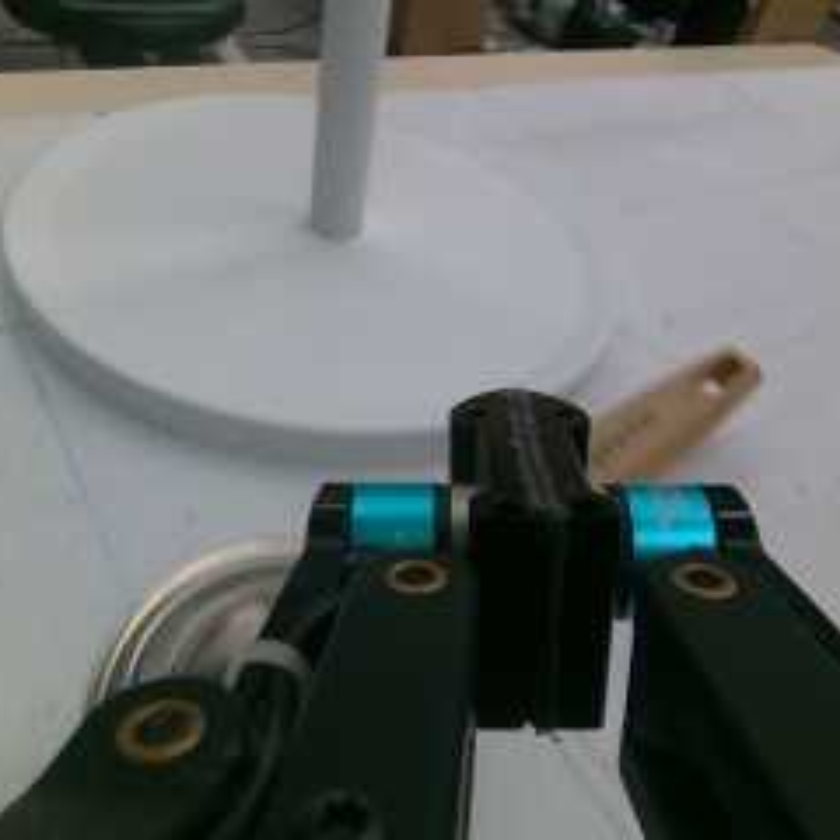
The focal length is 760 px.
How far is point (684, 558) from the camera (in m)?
0.07
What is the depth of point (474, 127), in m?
0.38
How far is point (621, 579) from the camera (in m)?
0.08
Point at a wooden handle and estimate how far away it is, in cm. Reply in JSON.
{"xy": [673, 411], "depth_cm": 21.1}
